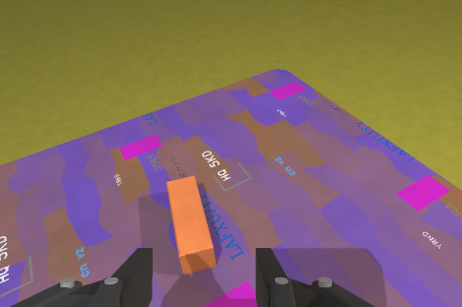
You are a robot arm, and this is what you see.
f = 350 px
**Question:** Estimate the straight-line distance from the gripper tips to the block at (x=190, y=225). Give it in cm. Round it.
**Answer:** ~9 centimetres

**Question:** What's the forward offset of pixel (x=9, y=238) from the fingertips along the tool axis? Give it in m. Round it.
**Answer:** ~0.12 metres

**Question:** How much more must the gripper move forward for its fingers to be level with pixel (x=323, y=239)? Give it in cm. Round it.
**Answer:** ~10 centimetres

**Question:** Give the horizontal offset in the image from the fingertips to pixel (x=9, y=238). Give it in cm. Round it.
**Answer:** left by 16 centimetres

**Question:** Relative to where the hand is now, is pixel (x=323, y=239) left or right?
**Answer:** right

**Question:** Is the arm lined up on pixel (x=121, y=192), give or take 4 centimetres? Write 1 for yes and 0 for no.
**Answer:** 0

